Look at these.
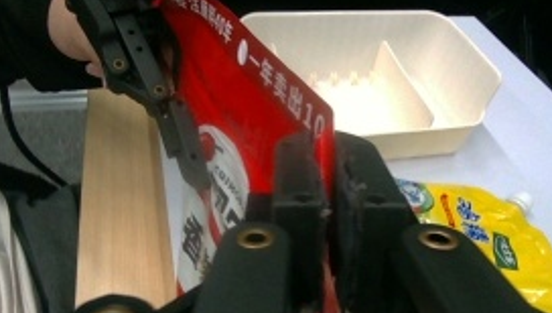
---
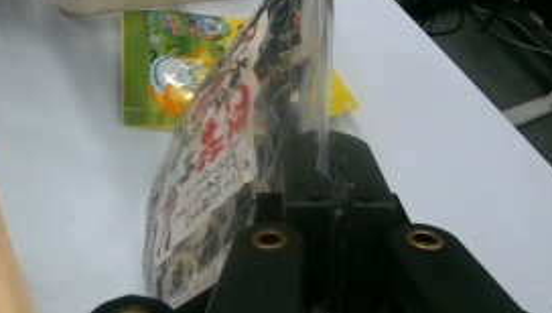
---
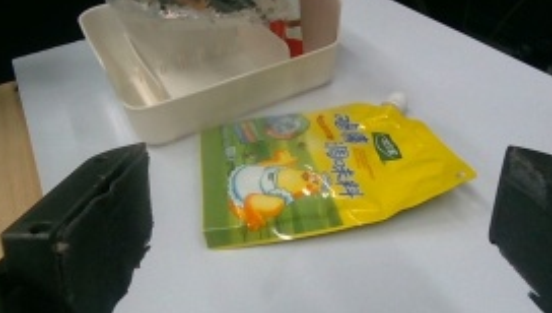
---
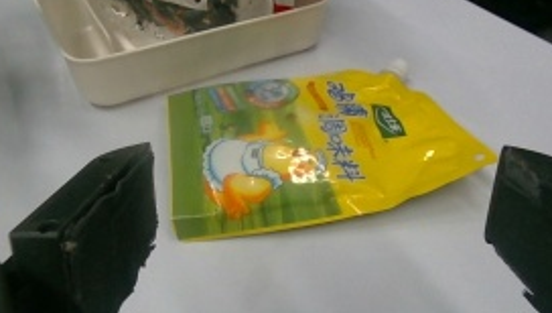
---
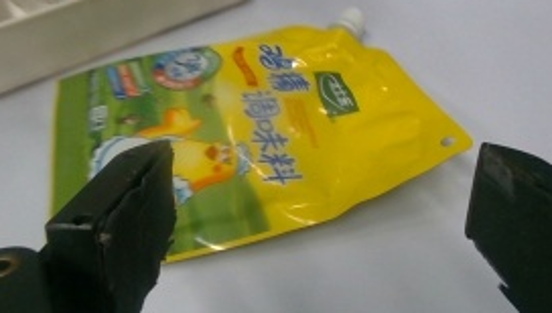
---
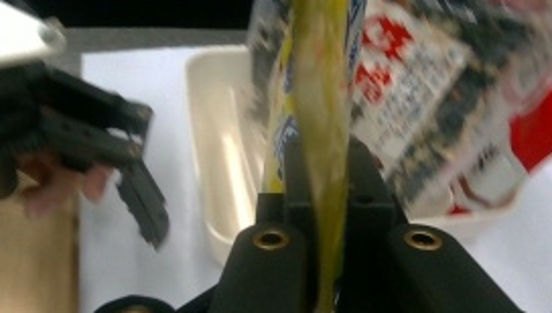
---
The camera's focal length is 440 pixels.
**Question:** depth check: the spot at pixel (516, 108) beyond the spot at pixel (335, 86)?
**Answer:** yes

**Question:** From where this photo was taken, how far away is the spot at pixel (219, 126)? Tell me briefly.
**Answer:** It's about 35.9 cm away.

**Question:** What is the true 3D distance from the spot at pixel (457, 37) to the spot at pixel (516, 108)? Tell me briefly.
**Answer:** About 5.2 cm apart.

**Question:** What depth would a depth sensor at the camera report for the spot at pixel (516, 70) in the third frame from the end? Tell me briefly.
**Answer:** I'd estimate 39.1 cm.

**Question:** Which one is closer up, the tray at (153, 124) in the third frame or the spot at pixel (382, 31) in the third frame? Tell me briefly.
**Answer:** The tray at (153, 124) in the third frame.

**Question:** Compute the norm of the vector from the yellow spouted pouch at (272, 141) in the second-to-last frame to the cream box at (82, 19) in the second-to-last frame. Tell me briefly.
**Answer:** 13.7 cm

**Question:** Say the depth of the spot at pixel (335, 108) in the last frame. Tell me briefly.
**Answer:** The depth is 7.8 cm.

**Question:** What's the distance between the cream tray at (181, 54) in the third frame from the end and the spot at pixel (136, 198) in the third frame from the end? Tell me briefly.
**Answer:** Roughly 26.4 cm.

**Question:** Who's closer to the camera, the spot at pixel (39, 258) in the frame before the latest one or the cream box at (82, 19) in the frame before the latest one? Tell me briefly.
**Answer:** It's the spot at pixel (39, 258) in the frame before the latest one.

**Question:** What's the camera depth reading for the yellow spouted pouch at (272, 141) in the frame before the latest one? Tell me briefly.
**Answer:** About 22.5 cm from the camera.

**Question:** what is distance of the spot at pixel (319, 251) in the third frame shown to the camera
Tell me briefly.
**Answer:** I'd estimate 31.3 cm.

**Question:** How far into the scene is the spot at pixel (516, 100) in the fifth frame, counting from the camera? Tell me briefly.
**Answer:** It's roughly 26.1 cm from the lens.

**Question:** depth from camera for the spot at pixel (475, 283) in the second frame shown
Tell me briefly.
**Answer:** I'd estimate 6.4 cm.

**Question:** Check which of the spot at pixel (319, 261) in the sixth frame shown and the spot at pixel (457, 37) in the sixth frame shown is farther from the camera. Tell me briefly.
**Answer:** Probably the spot at pixel (457, 37) in the sixth frame shown.

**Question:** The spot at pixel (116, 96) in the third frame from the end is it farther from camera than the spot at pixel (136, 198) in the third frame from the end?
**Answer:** yes

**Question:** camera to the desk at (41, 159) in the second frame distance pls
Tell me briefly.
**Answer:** The desk at (41, 159) in the second frame sits about 31.7 cm away.

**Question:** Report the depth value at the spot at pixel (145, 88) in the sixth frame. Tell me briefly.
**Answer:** 42.0 cm from the camera.

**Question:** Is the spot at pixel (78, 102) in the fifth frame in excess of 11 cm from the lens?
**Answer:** yes

